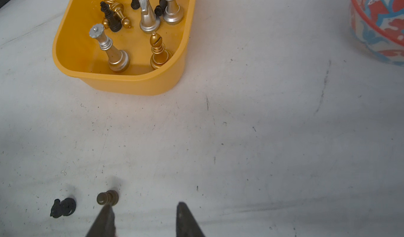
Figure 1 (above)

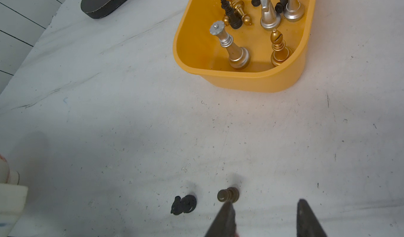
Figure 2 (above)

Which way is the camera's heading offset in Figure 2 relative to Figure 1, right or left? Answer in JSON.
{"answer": "left"}
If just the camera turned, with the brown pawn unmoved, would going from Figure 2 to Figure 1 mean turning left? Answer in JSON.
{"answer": "no"}
